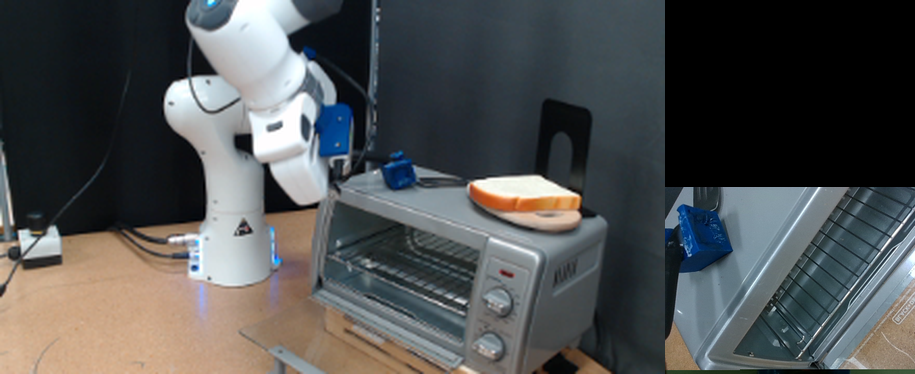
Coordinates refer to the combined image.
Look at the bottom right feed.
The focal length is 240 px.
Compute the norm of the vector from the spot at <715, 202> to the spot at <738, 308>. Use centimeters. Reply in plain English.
Going straight from the spot at <715, 202> to the spot at <738, 308> covers 11.4 cm.
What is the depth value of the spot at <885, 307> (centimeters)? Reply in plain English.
The depth of the spot at <885, 307> is 31.1 cm.
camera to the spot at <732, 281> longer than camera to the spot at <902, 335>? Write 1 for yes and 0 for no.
0
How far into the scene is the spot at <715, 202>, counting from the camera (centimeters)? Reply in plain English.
From the lens, the spot at <715, 202> is about 24.4 cm away.
